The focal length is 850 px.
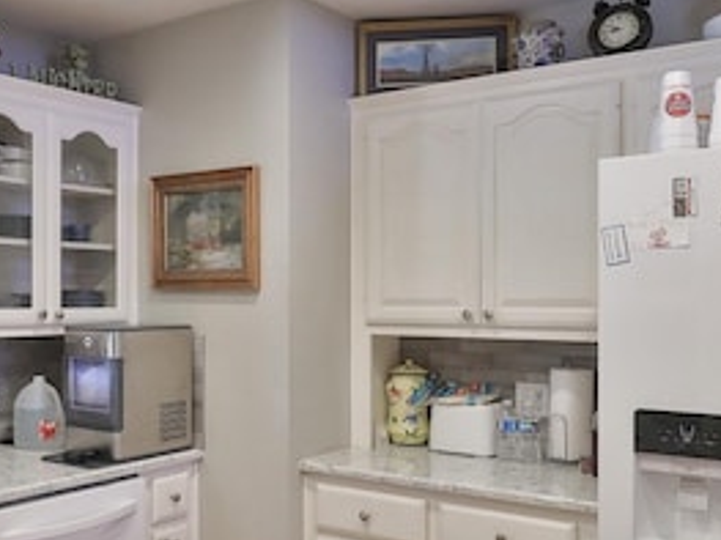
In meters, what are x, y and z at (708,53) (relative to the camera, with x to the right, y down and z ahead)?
(0.97, -0.62, 2.61)

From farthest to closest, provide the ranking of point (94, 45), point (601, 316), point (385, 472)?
1. point (94, 45)
2. point (385, 472)
3. point (601, 316)

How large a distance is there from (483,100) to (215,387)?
4.38 feet

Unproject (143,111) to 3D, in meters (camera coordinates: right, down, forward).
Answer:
(-0.82, -0.60, 3.13)

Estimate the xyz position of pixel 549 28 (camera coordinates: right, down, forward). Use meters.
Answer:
(0.60, -0.79, 2.93)

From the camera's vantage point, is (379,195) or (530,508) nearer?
(530,508)

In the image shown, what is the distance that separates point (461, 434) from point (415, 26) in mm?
1450

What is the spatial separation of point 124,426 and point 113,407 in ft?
0.24

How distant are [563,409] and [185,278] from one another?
4.40 ft

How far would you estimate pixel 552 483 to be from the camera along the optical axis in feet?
8.59

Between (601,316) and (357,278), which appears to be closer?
(601,316)

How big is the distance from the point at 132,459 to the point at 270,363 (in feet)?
1.80

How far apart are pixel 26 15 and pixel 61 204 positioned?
70cm

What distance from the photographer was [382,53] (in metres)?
3.15

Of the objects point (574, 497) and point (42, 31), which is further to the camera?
point (42, 31)

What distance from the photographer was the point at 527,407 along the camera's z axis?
9.94 ft

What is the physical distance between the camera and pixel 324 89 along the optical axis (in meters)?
3.00

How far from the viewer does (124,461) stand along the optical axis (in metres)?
2.68

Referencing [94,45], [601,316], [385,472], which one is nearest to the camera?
[601,316]

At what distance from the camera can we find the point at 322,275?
2974mm

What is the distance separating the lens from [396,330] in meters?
3.05

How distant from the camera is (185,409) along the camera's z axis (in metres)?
2.93

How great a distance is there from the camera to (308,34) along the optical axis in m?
2.91
